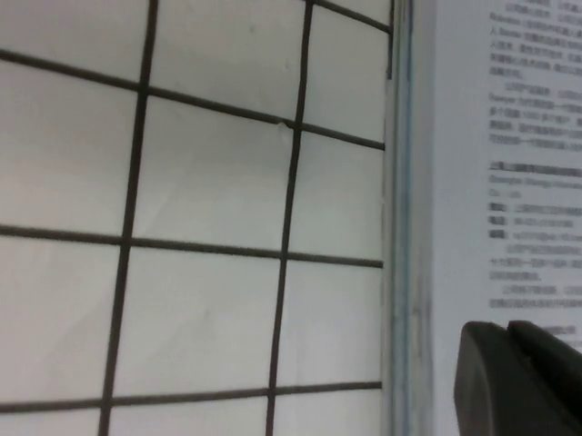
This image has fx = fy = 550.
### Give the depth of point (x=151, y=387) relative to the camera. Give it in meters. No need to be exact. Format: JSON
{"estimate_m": 0.16}

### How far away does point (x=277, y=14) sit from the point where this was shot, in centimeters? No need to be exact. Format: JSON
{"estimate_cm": 18}

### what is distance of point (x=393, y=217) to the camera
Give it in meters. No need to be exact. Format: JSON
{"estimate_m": 0.20}

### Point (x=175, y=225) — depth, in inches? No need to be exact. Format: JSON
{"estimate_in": 6}

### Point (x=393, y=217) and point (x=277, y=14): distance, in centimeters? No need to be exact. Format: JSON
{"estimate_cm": 8}

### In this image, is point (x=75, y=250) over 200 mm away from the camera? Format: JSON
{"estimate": false}

